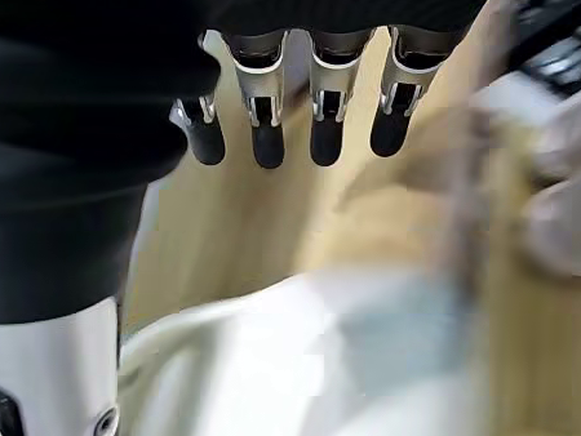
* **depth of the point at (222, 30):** 0.083 meters.
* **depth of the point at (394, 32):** 0.117 meters.
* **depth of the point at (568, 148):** 0.343 meters.
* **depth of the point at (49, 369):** 0.065 meters.
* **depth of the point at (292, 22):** 0.081 meters.
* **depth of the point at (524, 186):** 0.390 meters.
